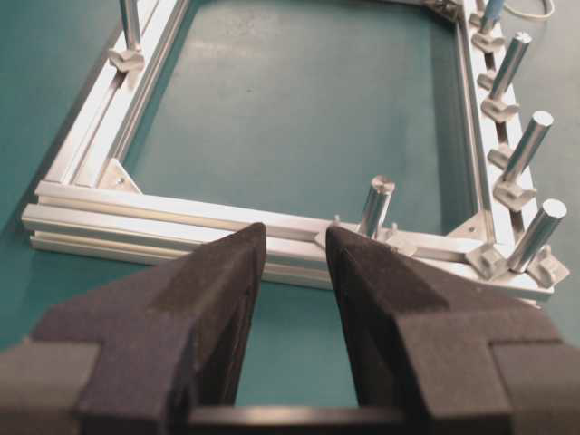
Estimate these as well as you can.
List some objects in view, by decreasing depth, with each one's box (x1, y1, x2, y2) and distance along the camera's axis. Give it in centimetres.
silver metal clamp: [469, 0, 505, 53], 46.5 cm
silver metal clamp: [108, 0, 145, 87], 41.6 cm
silver metal rod: [120, 0, 140, 51], 41.5 cm
silver metal clamp: [481, 32, 532, 122], 41.4 cm
silver metal rod: [489, 32, 532, 100], 38.7 cm
silver metal clamp: [488, 111, 554, 212], 36.2 cm
silver metal rod: [503, 111, 554, 182], 33.3 cm
aluminum profile frame: [22, 0, 554, 300], 33.3 cm
silver metal clamp: [466, 199, 570, 288], 31.8 cm
silver metal rod: [358, 175, 395, 238], 29.5 cm
silver metal clamp: [315, 175, 417, 256], 29.5 cm
silver metal rod: [508, 199, 567, 273], 28.9 cm

